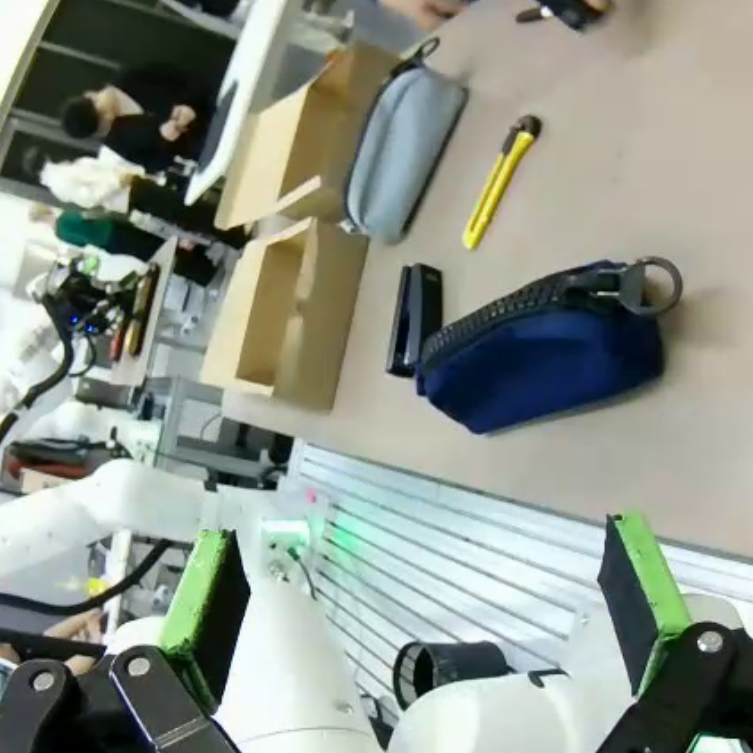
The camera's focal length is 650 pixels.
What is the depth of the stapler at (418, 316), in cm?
67.9
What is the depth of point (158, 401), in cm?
260.5
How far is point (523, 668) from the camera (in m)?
0.634
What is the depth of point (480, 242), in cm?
63.7
